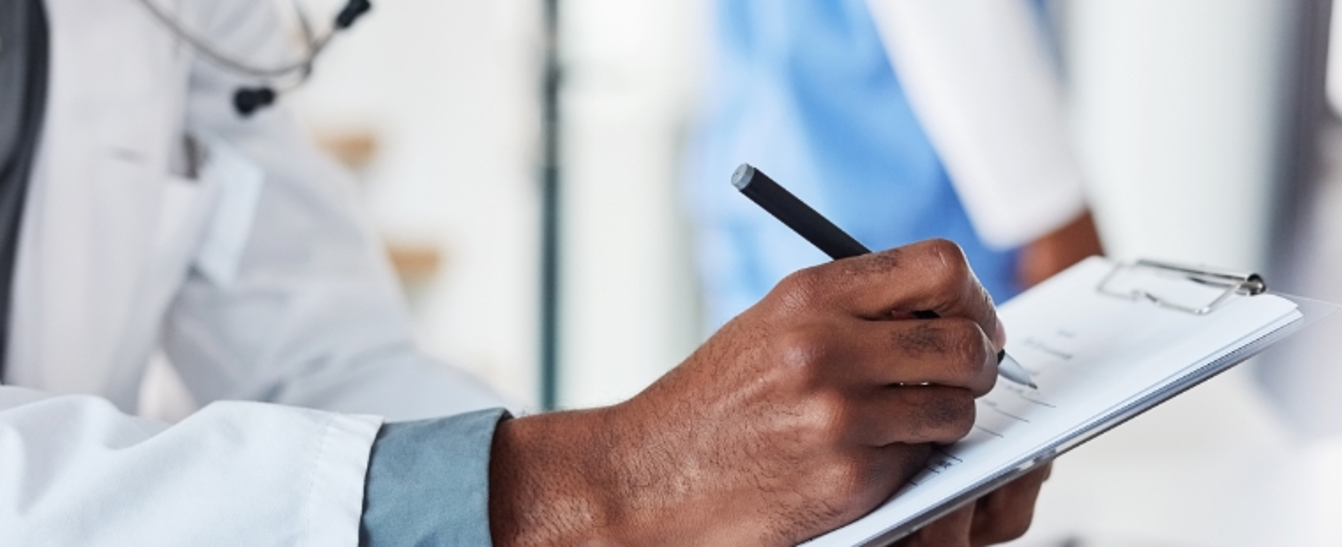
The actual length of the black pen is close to 5.2 inches.
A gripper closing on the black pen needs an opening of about 0.4 inches.
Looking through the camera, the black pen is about 23.7 inches away.
